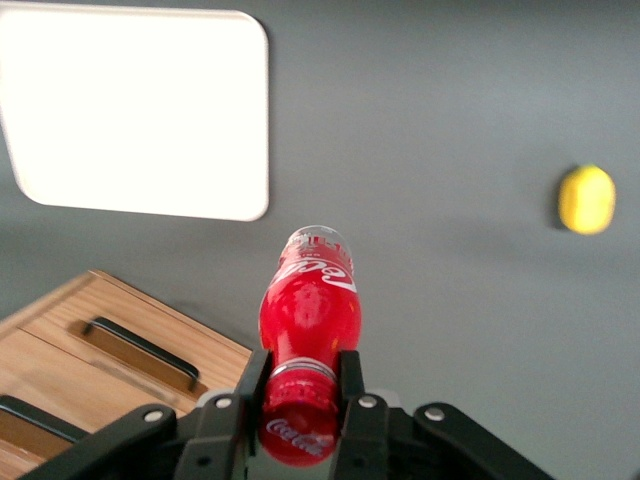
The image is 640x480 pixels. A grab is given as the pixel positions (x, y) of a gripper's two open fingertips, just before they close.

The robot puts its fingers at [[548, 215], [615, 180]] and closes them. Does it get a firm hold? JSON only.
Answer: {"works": true}

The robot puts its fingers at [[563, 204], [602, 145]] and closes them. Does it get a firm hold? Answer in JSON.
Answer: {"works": false, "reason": "finger_hits_object"}

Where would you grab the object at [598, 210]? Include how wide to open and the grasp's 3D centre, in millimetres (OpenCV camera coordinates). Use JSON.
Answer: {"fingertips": [[556, 224], [607, 171]], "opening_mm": 87, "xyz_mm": [337, -55, 502]}

